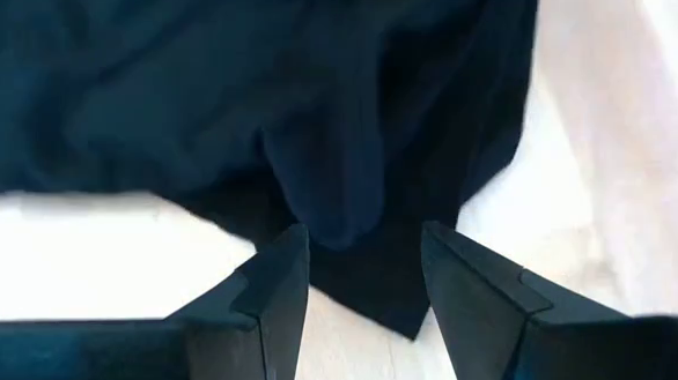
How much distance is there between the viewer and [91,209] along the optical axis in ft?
0.646

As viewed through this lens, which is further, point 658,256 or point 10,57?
point 10,57

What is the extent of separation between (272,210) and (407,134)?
72 millimetres

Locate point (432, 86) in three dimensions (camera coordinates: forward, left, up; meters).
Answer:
(0.169, -0.042, 0.047)

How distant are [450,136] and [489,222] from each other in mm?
41

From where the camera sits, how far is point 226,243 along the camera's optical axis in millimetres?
181

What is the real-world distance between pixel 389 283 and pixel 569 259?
0.242 ft

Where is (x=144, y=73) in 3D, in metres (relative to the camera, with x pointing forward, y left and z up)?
(0.188, 0.100, 0.060)

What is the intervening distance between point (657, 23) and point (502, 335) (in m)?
0.179

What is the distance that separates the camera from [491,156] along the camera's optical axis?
167mm

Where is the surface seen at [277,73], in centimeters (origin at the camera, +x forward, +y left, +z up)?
(17.8, 3.0, 5.6)

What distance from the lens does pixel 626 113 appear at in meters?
0.162

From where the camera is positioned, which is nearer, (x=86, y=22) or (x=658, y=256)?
(x=658, y=256)

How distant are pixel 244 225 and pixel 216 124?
51mm

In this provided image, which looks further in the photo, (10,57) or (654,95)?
(10,57)

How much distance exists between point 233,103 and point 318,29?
0.054 metres

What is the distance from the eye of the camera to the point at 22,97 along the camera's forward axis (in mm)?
197

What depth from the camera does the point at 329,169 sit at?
16.8 cm

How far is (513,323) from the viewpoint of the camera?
6.3 centimetres

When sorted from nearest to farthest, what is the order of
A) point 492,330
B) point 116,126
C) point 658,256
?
point 492,330, point 658,256, point 116,126

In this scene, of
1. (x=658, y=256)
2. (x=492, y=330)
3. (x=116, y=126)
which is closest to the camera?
(x=492, y=330)

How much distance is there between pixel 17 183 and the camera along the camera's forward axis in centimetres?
19.9

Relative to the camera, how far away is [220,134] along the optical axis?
17.6 centimetres
